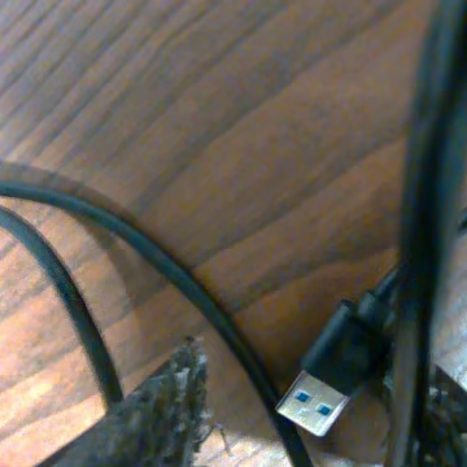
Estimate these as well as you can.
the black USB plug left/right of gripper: Right
